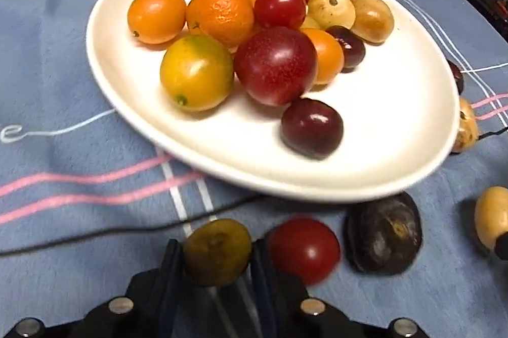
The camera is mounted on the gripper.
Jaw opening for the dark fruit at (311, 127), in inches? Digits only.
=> 1.3
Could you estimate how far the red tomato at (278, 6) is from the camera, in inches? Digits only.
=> 6.0
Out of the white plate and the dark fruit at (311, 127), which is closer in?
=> dark fruit
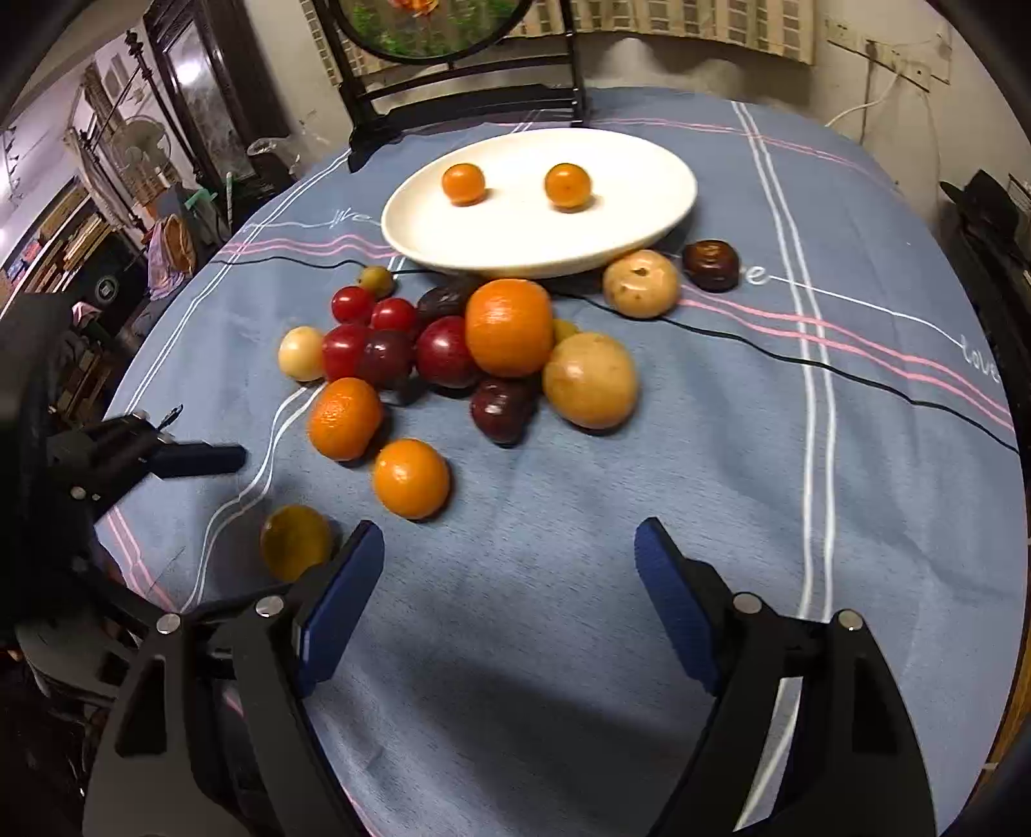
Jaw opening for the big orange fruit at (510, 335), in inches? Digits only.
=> 1.5
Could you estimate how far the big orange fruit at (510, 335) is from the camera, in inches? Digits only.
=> 6.6
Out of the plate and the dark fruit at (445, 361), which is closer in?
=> dark fruit
